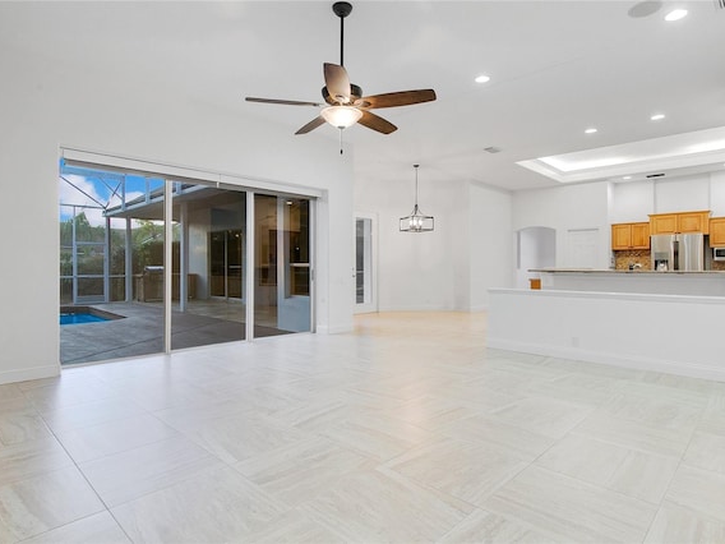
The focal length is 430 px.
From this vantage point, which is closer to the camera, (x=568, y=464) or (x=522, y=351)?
(x=568, y=464)

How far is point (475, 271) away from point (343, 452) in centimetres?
790

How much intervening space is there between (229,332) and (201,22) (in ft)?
12.6

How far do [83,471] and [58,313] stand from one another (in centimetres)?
253

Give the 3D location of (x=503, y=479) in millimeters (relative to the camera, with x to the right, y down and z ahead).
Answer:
(703, 1034, 2110)

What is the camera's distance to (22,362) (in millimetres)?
4038

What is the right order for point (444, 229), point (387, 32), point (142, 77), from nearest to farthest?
point (387, 32), point (142, 77), point (444, 229)

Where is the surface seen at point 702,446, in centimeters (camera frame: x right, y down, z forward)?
(200, 103, 247)

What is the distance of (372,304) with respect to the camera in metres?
10.00

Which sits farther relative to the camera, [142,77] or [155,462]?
[142,77]

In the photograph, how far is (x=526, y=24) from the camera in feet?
11.5

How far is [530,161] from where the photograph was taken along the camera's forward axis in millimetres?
8379

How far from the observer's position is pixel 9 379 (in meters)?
3.96

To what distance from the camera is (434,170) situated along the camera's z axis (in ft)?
28.6

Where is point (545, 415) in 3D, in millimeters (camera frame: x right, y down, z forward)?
(1300, 1020, 3002)

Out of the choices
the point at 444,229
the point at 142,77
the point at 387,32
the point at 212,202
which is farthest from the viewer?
the point at 444,229

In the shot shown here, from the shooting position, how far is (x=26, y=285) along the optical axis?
404cm

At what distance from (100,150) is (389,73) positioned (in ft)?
10.1

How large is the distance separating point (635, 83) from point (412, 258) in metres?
6.11

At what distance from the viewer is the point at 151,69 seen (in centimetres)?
431

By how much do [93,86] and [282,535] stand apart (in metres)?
4.65

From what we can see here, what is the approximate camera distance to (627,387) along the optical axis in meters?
3.68

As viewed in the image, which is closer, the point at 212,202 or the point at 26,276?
the point at 26,276
